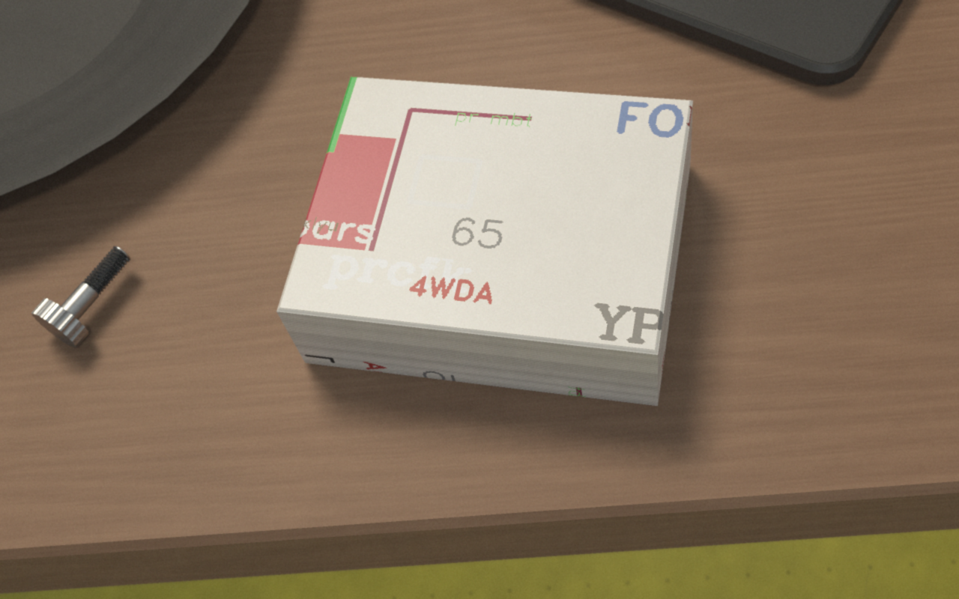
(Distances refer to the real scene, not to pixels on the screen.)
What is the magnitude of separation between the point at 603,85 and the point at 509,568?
0.64 meters

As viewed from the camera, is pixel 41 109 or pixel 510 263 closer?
pixel 510 263

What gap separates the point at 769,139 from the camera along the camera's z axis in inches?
12.69

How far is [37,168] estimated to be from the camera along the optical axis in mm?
324

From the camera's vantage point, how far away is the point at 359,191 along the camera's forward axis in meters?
0.30

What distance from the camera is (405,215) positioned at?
0.29 meters

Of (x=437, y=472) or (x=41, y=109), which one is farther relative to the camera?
(x=41, y=109)

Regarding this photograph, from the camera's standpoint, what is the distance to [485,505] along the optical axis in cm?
28.0

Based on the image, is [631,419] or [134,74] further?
[134,74]

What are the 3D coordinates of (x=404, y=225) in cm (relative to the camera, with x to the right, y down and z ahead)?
(-1.8, -1.8, 28.9)

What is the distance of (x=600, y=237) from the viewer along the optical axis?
0.28 meters

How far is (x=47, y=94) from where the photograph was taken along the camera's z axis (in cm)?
35.8

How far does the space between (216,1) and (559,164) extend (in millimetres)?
126

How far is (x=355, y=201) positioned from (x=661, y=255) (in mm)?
76

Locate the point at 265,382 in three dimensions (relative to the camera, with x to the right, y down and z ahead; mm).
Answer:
(-54, 21, 304)

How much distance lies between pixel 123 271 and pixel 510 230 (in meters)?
0.11

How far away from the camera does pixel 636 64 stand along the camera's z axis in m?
0.34
